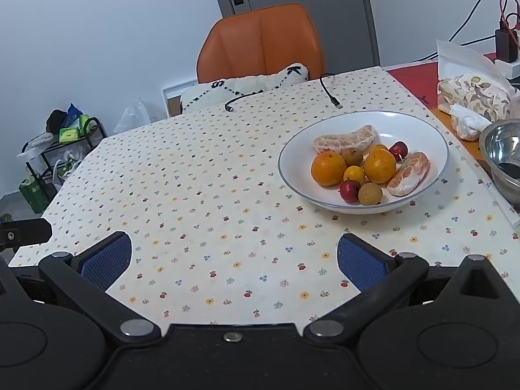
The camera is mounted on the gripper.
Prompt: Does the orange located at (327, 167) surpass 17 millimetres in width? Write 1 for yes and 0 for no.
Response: 1

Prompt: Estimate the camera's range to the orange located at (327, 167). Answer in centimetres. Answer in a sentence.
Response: Along the camera's viewing axis, the orange located at (327, 167) is 35.9 centimetres out.

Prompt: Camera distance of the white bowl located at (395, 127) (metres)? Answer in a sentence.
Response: Seen from the camera, the white bowl located at (395, 127) lies at a depth of 0.400 metres.

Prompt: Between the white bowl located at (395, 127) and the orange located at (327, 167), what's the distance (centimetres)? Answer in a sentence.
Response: The actual distance between the white bowl located at (395, 127) and the orange located at (327, 167) is close to 13.1 centimetres.

